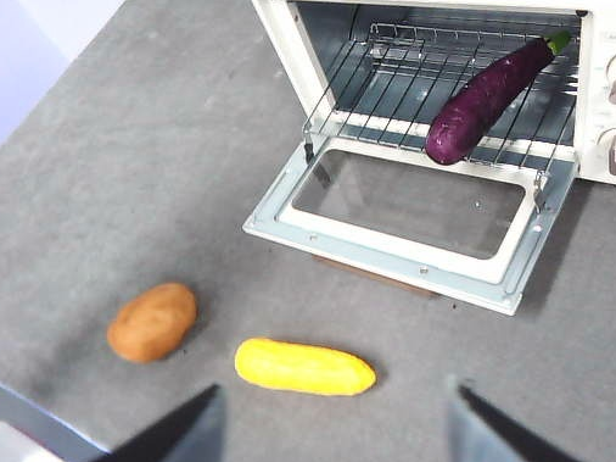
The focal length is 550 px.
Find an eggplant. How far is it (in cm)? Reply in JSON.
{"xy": [470, 113], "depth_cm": 45.3}
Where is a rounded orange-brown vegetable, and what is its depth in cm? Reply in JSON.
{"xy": [151, 324], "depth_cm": 53.9}
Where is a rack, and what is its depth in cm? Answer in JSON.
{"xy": [392, 78], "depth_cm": 62.3}
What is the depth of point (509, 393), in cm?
45.8
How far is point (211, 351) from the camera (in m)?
0.564
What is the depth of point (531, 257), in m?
0.462
